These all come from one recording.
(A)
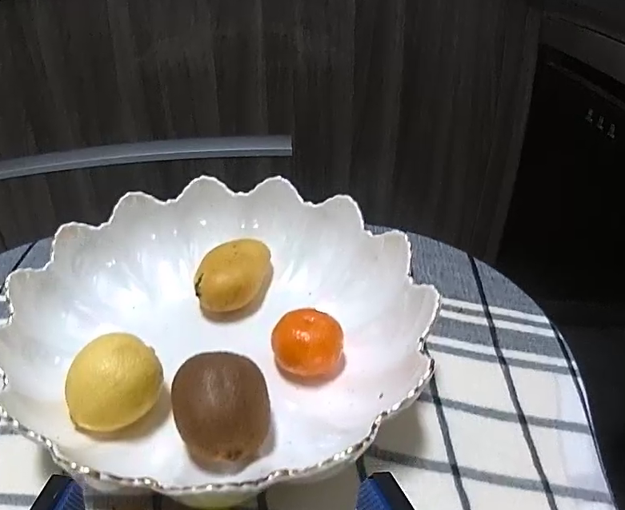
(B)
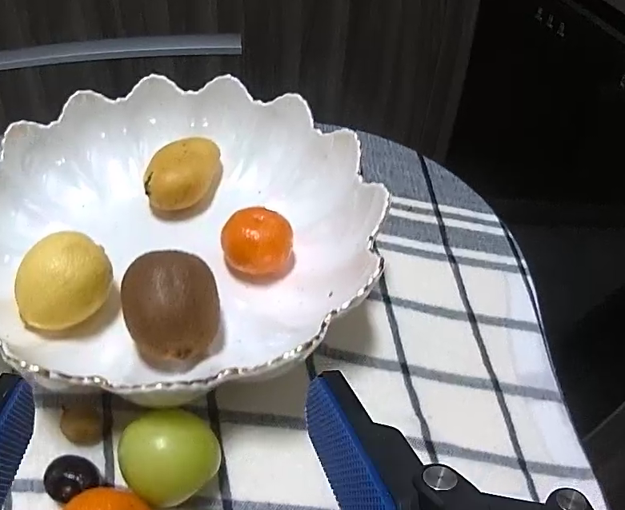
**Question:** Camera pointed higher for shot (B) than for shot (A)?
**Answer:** no

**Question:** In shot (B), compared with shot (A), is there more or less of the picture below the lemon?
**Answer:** more

